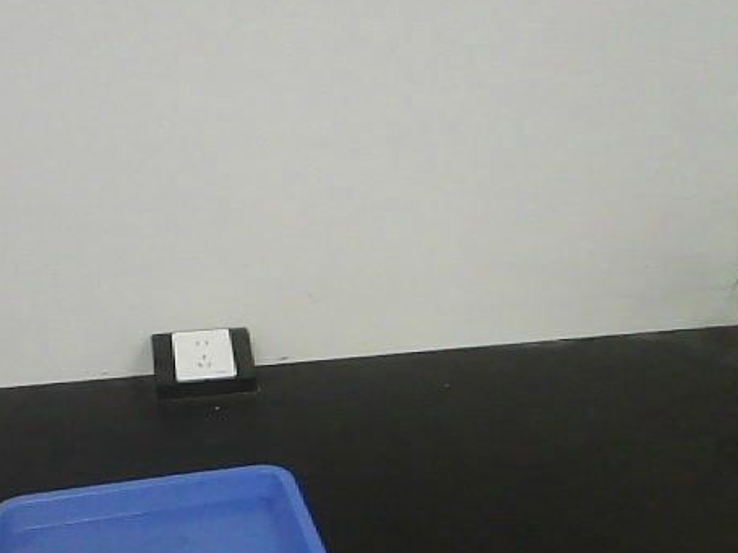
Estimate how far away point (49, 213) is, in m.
1.061
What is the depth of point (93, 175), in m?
1.050
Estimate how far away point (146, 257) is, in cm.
111.0
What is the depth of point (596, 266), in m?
1.299
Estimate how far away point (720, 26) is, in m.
1.169
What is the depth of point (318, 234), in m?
1.160
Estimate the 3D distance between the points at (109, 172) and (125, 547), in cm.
50.2
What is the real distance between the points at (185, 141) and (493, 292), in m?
0.529
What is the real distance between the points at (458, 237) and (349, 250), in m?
0.171
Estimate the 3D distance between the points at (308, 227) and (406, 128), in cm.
19.4
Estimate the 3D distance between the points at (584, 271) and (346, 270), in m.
0.403
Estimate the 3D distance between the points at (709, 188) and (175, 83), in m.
0.857
